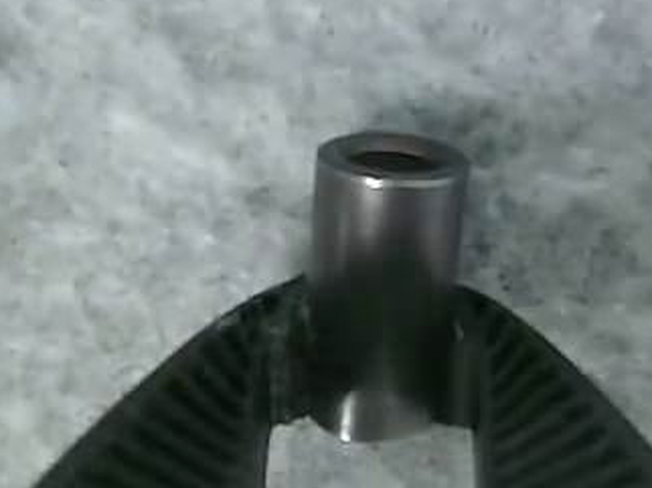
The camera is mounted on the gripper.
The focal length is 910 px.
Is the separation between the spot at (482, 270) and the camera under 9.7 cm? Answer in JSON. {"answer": false}
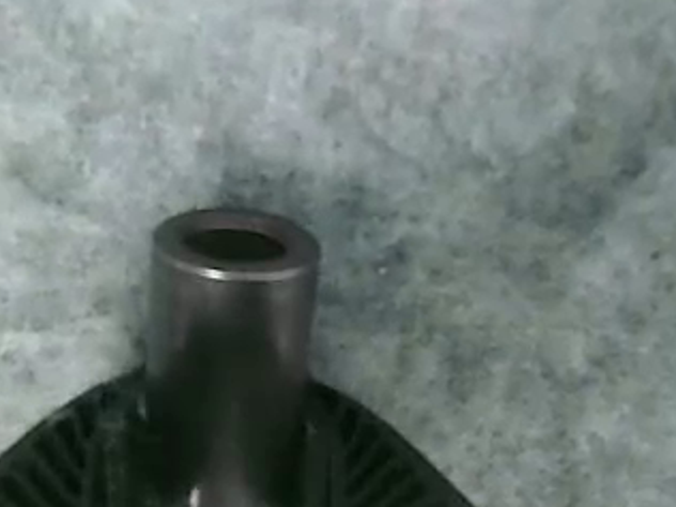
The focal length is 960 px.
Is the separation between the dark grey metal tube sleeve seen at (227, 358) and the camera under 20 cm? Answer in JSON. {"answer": true}
